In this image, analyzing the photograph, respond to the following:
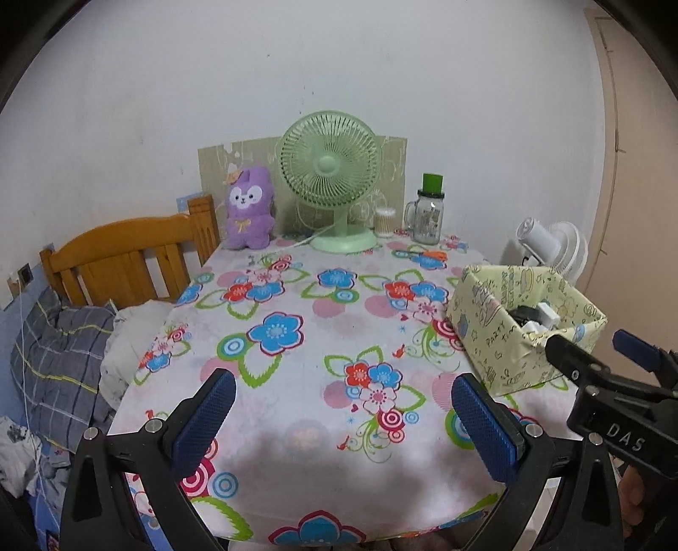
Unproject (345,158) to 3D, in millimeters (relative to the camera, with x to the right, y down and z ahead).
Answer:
(6, -268, 457)

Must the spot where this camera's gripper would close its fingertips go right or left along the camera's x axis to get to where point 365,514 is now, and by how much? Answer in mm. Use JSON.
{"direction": "right", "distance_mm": 20}

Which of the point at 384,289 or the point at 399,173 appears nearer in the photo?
the point at 384,289

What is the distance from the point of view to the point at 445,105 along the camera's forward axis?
1.897 ft

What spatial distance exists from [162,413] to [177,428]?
0.26 m

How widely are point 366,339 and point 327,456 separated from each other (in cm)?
17.7

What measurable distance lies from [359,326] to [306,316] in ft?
0.28

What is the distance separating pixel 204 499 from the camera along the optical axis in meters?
0.16

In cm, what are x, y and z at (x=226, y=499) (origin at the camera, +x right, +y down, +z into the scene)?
(-10.6, 18.5, 16.7)

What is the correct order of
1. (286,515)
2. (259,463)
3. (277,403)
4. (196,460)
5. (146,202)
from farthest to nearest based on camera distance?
(146,202) > (277,403) > (259,463) > (286,515) > (196,460)

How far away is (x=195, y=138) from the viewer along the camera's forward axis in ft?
1.81

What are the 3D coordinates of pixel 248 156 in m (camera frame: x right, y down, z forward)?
(-0.257, -0.387, 0.612)

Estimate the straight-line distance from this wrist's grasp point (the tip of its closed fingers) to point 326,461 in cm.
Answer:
14.6

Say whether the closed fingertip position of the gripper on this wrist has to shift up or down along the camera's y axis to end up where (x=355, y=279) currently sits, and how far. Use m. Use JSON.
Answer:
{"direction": "up", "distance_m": 0.066}

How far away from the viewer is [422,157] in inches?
26.32

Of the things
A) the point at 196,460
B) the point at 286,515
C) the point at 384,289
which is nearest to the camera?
the point at 196,460

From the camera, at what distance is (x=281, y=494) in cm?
17.9

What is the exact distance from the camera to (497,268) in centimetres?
33.1

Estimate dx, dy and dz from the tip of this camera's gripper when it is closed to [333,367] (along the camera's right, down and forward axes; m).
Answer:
(-0.011, 0.054, 0.185)

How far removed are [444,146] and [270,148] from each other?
0.51 m

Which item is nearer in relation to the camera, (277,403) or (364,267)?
(277,403)

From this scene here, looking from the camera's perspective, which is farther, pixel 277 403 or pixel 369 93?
pixel 369 93

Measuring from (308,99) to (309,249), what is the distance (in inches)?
16.51

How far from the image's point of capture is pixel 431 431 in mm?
233

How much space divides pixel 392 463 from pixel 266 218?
0.60m

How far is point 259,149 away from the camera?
23.95 inches

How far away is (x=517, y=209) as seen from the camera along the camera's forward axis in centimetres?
77.4
